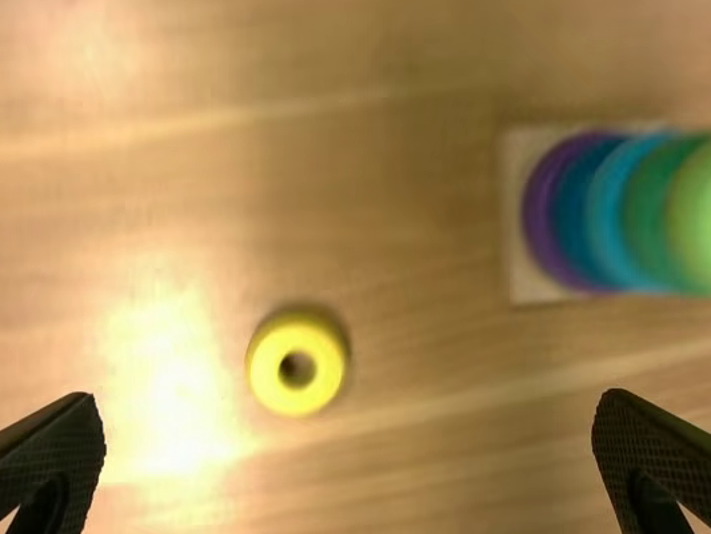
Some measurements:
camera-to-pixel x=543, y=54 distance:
26.3 centimeters
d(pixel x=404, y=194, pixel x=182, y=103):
11.7 centimeters
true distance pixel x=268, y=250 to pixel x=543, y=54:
17.1 centimeters
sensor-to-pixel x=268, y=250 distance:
25.8 centimeters
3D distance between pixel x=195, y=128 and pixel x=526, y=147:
15.8 centimeters
